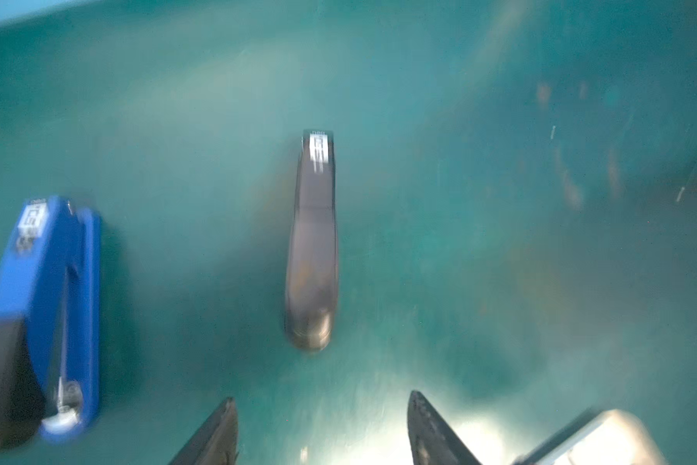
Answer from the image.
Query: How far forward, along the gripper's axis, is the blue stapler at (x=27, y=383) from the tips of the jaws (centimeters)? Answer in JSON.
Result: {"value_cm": 3.8}
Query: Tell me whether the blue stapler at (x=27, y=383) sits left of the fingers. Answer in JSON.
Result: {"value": true}
